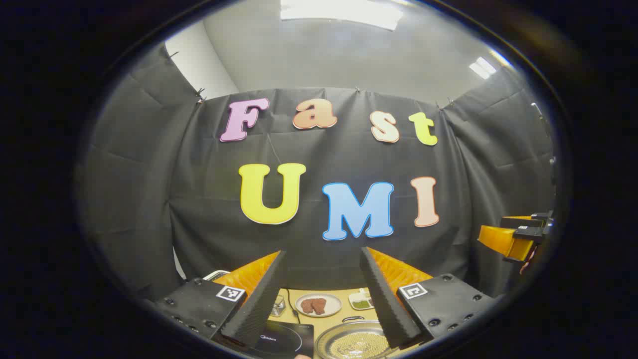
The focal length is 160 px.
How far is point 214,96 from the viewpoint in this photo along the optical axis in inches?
58.09

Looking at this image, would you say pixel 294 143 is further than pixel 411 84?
No

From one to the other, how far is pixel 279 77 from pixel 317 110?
1754mm

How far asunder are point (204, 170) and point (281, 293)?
88.7cm

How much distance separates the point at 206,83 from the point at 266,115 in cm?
159.9

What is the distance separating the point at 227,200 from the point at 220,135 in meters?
0.456

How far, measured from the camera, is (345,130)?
0.803 meters

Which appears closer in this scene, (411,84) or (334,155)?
(334,155)

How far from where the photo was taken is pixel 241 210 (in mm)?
734

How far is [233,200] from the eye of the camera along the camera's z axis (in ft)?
2.417

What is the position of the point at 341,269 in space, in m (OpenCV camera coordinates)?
(0.108, 0.501, 0.698)

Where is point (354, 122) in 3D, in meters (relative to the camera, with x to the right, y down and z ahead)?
(0.191, -0.379, 0.807)

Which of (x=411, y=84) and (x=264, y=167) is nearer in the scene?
(x=264, y=167)

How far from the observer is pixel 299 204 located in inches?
29.53

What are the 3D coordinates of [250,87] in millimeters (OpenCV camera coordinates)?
(-1140, -1801, 1998)

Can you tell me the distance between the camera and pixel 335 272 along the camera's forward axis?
696 mm

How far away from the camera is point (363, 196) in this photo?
0.749m

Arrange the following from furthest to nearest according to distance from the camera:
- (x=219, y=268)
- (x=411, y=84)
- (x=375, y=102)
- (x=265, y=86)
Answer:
(x=265, y=86) → (x=411, y=84) → (x=375, y=102) → (x=219, y=268)

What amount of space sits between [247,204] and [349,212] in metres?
0.502

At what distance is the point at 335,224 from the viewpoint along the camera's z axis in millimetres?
731

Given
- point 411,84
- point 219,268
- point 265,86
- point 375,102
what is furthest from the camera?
point 265,86

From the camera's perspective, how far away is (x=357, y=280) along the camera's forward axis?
68.4 centimetres

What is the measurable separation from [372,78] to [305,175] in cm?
202.1
